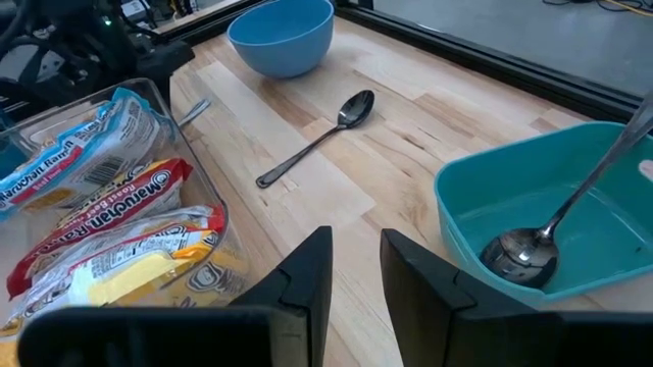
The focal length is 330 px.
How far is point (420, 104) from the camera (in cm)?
39.0
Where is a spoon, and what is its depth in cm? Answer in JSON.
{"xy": [357, 107], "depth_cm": 38.0}
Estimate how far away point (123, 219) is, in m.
0.254
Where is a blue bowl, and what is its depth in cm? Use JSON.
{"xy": [296, 47], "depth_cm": 41.2}
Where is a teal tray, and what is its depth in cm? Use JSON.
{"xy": [504, 188], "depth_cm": 26.8}
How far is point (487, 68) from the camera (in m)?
0.401
